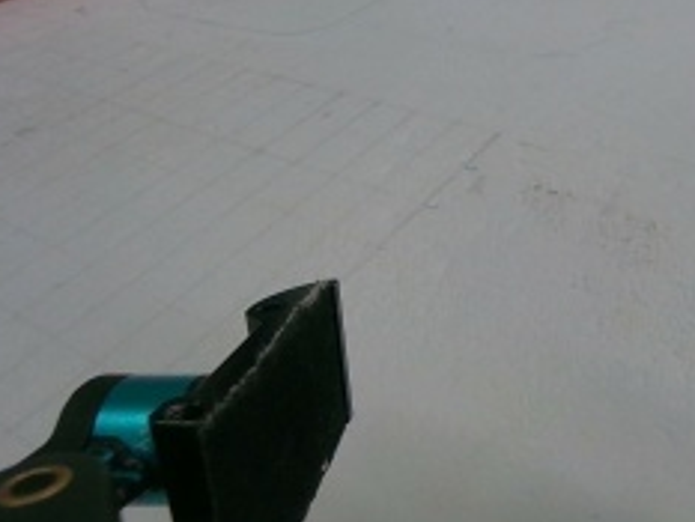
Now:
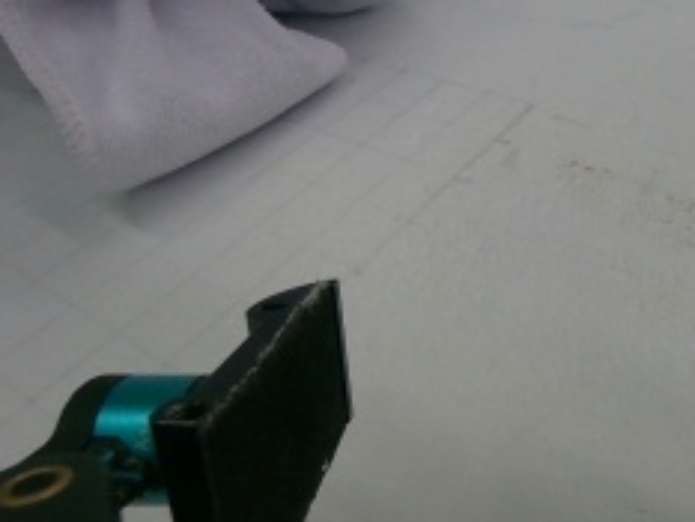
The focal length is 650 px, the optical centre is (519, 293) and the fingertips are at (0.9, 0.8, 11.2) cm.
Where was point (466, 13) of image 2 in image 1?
[439, 46]
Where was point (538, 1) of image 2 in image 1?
[507, 32]
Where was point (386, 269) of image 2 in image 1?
[356, 294]
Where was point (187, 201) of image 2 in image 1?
[163, 234]
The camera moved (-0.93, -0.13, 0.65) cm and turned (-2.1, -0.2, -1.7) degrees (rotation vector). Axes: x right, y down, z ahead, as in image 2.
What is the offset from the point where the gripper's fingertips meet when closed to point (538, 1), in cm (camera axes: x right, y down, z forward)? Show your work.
In image 1: (507, 32)
Lens distortion: small
Without the rotation = (507, 32) rotated by (2.1, 0.2, 1.7) degrees = (517, 4)
Shift in x = 517 - 538 = -21 px
Pixels from centre = 517 - 519 = -2 px
Depth = (focal length × move right - pixels from centre × move ahead) / shift = (650 × (-0.93) - (-2) × 0.65) / (-21) = (-604.5 - (-1.3)) / (-21) = -603.2 / (-21) = 28.7 cm
Right of the camera = (x - centre x) × depth / focal length = (538 - 519) × 28.7 / 650 = 0.8 cm
Down from the camera = (y - centre y) × depth / focal length = (1 - 293) × 28.7 / 650 = -12.9 cm
Offset = (right, down, depth) - fingertips = (0.8, -12.9, 28.7) - (0.9, 0.8, 11.2) = (-0.1, -13.7, 17.5) cm
Between the fingers? no
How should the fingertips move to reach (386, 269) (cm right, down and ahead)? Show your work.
In image 1: (356, 294)
Lens distortion: small
Without the rotation = (356, 294) rotated by (2.1, 0.2, 1.7) degrees = (359, 265)
Shift in x = 359 - 386 = -27 px
Pixels from centre = 359 - 519 = -160 px
Depth = (focal length × move right - pixels from centre × move ahead) / shift = (650 × (-0.93) - (-160) × 0.65) / (-27) = (-604.5 - (-104)) / (-27) = -500.5 / (-27) = 18.5 cm
Right of the camera = (x - centre x) × depth / focal length = (386 - 519) × 18.5 / 650 = -3.8 cm
Down from the camera = (y - centre y) × depth / focal length = (269 - 293) × 18.5 / 650 = -0.7 cm
Offset = (right, down, depth) - fingertips = (-3.8, -0.7, 18.5) - (0.9, 0.8, 11.2) = (-4.7, -1.5, 7.3) cm
Between the fingers? no
